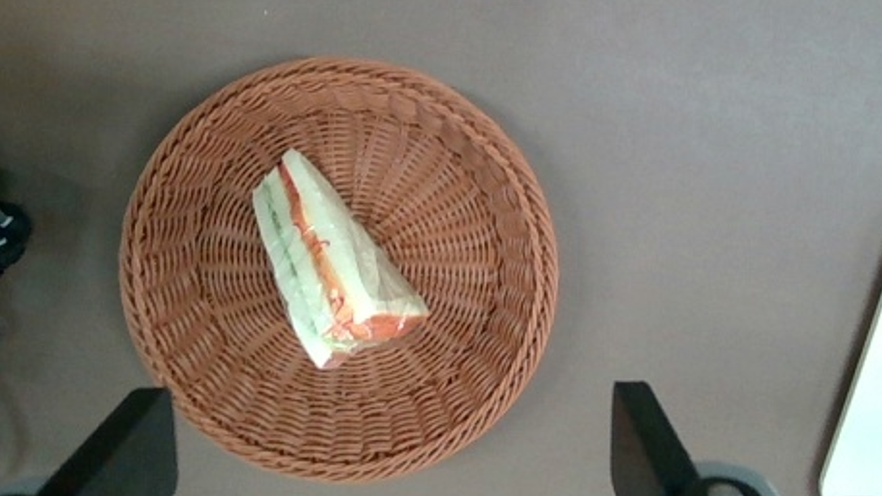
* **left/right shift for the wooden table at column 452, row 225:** Wooden table not visible
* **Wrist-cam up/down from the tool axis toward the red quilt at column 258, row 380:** Not in the image
* **forward gripper travel left to the sandwich:** 282 mm
